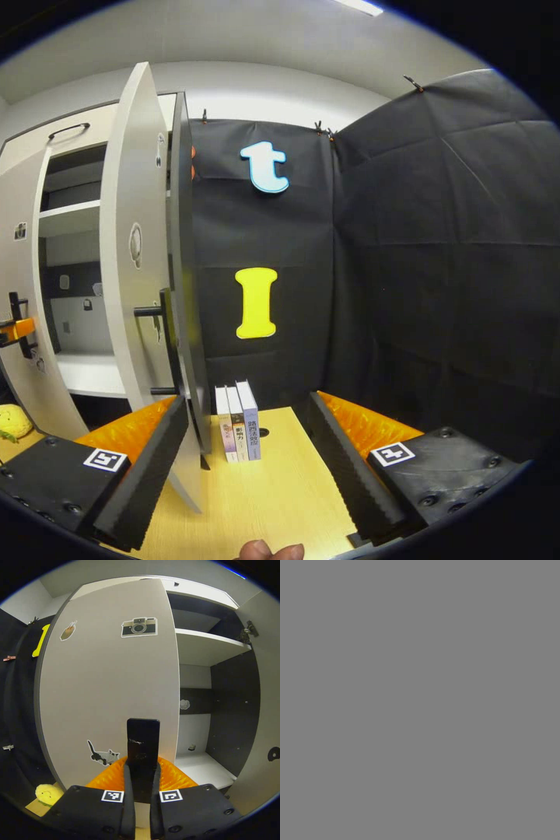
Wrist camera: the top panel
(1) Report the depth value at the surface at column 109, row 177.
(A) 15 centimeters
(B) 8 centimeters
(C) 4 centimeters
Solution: A
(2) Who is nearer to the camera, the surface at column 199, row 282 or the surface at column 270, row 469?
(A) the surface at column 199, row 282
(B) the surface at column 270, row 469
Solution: B
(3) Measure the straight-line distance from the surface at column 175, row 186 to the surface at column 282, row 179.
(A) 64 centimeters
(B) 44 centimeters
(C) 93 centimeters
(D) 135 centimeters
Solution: A
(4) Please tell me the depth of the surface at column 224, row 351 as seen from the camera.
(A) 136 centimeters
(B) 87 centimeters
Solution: B
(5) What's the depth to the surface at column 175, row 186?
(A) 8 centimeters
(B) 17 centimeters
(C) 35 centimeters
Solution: C
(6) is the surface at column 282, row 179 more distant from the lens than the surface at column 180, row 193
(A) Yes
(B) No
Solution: A
